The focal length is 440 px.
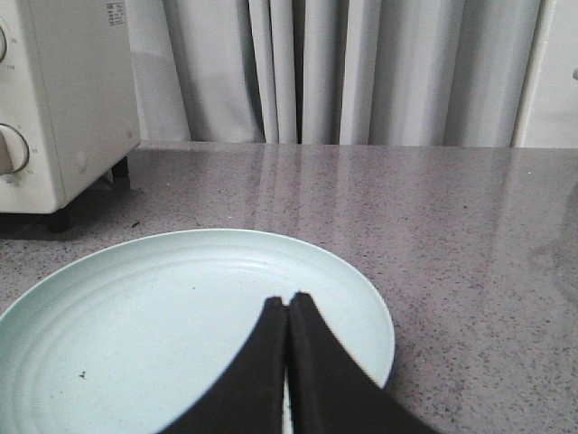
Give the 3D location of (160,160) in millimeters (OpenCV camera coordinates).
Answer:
(-170, -60, 569)

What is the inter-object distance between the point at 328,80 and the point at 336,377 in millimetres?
618

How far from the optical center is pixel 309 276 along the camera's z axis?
0.292 meters

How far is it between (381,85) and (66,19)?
17.85 inches

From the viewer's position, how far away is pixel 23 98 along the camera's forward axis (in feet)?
1.014

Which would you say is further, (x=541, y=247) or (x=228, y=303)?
(x=541, y=247)

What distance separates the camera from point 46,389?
211mm

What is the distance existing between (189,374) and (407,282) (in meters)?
0.163

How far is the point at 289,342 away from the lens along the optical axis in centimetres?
8.8

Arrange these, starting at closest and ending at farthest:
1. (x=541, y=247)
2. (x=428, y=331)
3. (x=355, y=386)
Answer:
(x=355, y=386) < (x=428, y=331) < (x=541, y=247)

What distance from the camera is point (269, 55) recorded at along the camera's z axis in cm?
62.5

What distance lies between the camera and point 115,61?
43.7 cm

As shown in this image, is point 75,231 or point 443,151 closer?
point 75,231

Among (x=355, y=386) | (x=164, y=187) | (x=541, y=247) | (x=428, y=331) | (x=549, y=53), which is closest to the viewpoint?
(x=355, y=386)

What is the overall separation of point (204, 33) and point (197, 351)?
1.718 ft

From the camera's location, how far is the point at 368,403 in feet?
0.220

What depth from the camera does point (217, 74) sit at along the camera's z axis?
662 mm

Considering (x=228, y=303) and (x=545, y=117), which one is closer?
(x=228, y=303)

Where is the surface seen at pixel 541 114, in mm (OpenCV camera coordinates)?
(358, -133, 642)

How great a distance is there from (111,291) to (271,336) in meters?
0.223

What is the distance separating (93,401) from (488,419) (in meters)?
0.183

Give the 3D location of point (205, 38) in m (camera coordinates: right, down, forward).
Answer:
(-0.126, -0.244, 0.644)

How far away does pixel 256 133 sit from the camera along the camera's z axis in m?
0.691
